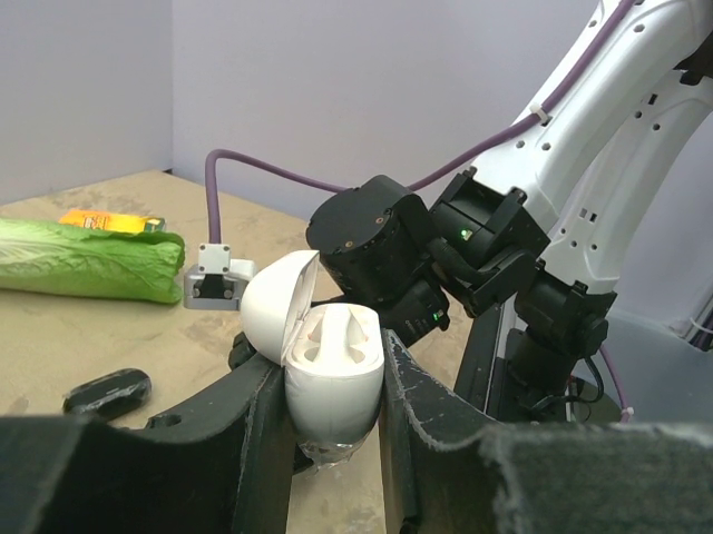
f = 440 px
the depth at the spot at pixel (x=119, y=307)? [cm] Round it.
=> roughly 49 centimetres
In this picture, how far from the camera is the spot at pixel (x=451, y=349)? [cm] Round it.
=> roughly 55 centimetres
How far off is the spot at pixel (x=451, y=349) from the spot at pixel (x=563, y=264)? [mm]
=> roughly 186 millimetres
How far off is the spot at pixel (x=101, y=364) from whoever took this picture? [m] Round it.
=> roughly 0.41 metres
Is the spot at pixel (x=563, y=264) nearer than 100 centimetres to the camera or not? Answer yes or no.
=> yes
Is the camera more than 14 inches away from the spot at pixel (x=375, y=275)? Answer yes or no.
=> no
